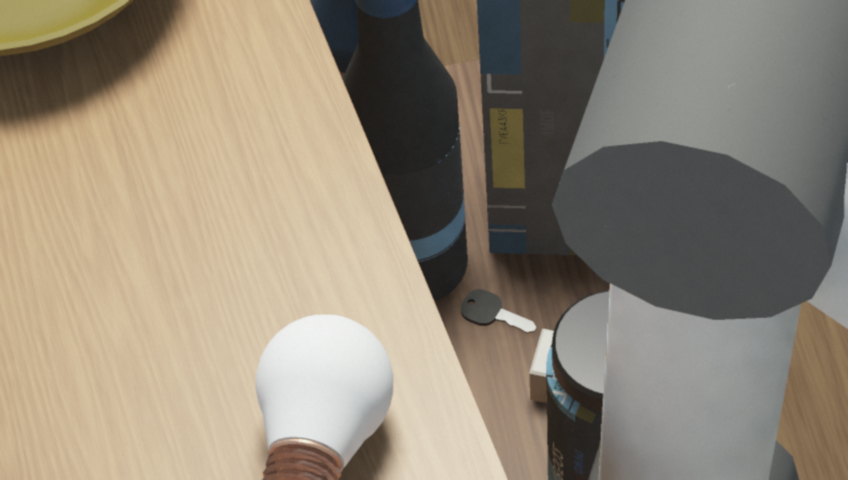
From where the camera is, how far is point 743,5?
63.7 centimetres

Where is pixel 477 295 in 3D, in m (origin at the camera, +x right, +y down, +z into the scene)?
(0.029, 0.030, 1.188)

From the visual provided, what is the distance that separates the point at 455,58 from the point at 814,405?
554 millimetres

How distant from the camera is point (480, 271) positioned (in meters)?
1.200

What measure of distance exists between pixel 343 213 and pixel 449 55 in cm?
153.8

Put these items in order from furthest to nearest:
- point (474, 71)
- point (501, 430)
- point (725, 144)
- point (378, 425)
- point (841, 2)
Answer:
point (474, 71)
point (501, 430)
point (378, 425)
point (841, 2)
point (725, 144)

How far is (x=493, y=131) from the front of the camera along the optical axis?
1.121m

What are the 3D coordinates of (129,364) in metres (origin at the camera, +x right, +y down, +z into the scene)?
(-0.106, 0.045, 0.798)

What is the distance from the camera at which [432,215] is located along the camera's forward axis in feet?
3.707

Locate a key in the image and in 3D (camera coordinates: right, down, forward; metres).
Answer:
(491, 311), at (0.036, 0.038, 1.181)

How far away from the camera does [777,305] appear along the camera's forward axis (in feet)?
2.147

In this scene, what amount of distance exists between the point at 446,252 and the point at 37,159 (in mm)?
348

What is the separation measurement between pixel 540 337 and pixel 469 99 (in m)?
0.188

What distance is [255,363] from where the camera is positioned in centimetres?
79.6

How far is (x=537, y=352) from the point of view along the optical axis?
3.722ft

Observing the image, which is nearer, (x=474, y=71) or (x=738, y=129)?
(x=738, y=129)

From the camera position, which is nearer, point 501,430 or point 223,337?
point 223,337

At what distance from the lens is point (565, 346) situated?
1.005 m
